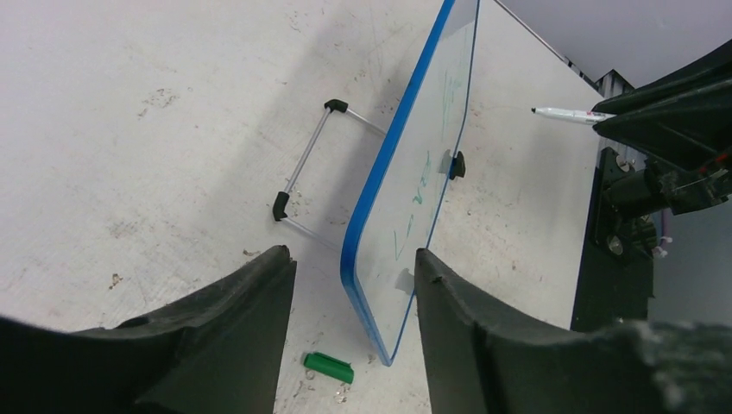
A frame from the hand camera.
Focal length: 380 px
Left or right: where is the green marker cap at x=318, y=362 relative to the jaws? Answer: left
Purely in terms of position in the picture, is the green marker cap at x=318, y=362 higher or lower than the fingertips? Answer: lower
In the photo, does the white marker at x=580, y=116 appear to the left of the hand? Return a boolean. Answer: false
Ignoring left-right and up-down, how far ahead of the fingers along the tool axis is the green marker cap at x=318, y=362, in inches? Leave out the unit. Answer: 0.5
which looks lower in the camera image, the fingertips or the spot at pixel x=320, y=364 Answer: the spot at pixel x=320, y=364
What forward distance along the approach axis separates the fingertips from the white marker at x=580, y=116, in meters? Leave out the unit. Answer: 0.158
